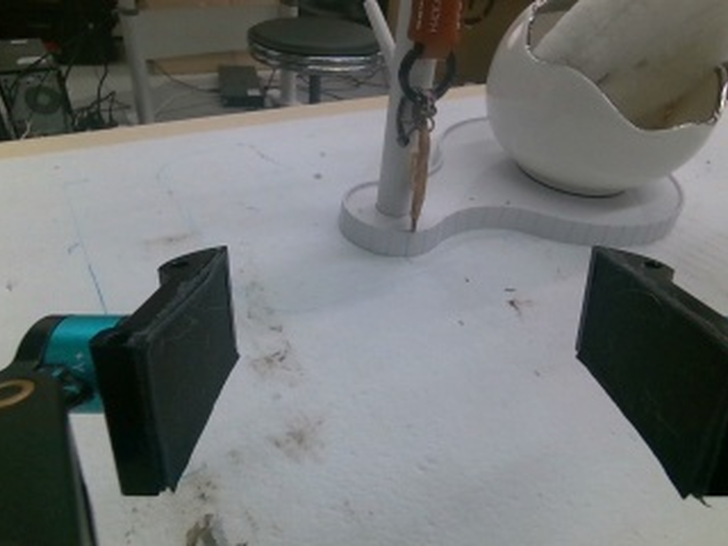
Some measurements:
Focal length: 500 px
The camera's distance to the point at (110,353) comes out to 3in.
Seen from the camera, the point at (695,164) lies at a depth of 16in.
The point at (249,503) and the point at (39,119) differ in depth, and the closer of them is the point at (249,503).
Along the camera's viewing axis, the point at (695,92) is 12in out.
The point at (110,353) lies at a distance from the point at (695,164) of about 19in.
Along the camera's viewing axis, the point at (469,46) is 94in out.
The point at (39,119) and the point at (469,46) are 73in apart.
